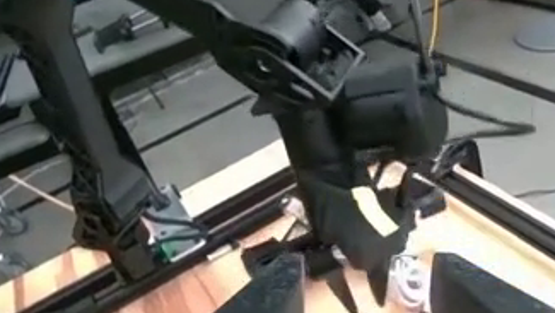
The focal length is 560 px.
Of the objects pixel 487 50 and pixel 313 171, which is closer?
pixel 313 171

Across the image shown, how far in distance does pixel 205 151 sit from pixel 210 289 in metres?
2.097

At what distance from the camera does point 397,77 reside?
39.4 cm

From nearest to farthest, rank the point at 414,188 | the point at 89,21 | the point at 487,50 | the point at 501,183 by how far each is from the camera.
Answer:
the point at 414,188 → the point at 89,21 → the point at 501,183 → the point at 487,50

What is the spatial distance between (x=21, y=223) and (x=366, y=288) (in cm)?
230.4

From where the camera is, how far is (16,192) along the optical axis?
2671mm

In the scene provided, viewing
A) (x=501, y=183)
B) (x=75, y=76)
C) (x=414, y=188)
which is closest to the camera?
(x=414, y=188)

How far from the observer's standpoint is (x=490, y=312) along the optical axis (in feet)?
0.245

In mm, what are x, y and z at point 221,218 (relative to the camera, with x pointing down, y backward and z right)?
(83, -752, -74)

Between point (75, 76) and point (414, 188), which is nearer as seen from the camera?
point (414, 188)

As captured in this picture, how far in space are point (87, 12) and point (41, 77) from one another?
91.0 cm

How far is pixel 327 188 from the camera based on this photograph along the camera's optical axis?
437mm

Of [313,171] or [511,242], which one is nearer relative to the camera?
[313,171]

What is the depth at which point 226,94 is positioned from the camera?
10.554ft

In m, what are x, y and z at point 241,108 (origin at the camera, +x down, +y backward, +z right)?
(-0.253, -3.009, -0.184)

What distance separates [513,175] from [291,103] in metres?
1.809

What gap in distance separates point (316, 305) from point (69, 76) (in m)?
0.337

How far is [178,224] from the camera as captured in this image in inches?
29.10

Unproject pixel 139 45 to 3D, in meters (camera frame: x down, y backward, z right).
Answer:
(-0.213, -1.104, -0.264)

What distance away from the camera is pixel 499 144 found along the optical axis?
2174 millimetres

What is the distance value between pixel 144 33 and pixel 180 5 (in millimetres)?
748

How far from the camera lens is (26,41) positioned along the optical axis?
0.512 meters

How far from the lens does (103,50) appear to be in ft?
3.690
